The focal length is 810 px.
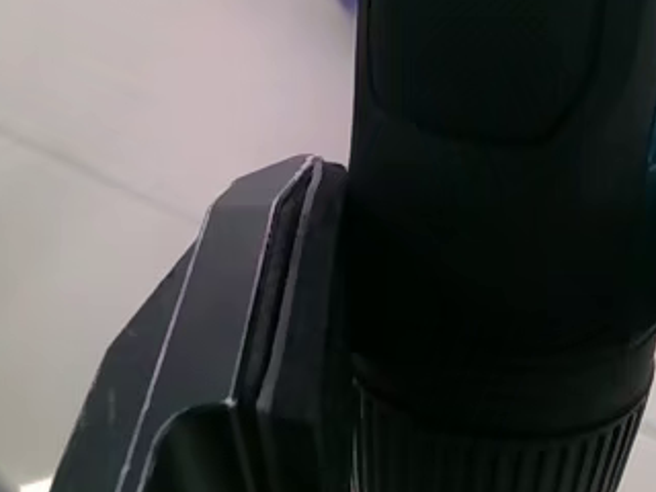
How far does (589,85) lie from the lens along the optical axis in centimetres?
6.7

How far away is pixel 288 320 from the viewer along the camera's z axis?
0.212ft

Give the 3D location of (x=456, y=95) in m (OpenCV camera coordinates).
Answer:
(0.012, -0.013, 0.071)

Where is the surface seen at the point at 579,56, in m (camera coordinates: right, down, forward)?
(0.022, -0.016, 0.066)

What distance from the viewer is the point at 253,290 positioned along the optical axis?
6.7 cm

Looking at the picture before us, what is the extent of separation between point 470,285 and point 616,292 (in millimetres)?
15

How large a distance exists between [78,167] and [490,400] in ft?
1.124

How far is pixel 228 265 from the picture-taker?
69 millimetres

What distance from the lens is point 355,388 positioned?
0.093 m

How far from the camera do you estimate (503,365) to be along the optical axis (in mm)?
82

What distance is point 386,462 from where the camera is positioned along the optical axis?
9.6cm

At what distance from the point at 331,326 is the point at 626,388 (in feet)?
0.121

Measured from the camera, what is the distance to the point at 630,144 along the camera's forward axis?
0.071 meters

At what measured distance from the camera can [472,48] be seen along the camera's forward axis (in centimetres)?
6.9

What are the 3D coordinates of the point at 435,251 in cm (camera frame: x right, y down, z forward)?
(1.1, 0.0, 7.9)

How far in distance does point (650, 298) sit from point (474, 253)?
0.069ft
